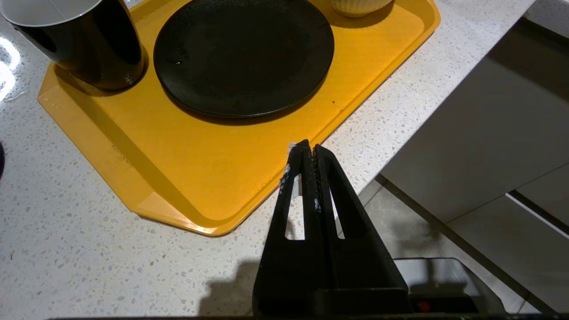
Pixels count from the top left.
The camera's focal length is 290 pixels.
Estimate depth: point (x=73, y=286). 249 millimetres
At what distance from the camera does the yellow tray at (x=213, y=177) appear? 290 millimetres
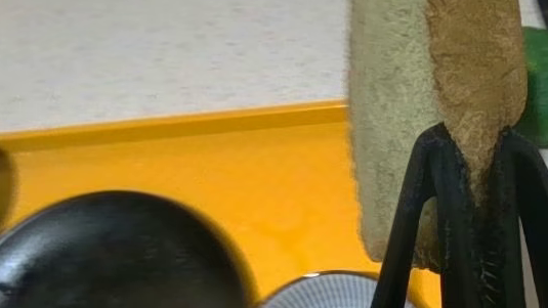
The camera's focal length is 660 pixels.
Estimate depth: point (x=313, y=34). 525 millimetres
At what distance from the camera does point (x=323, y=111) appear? 481 millimetres
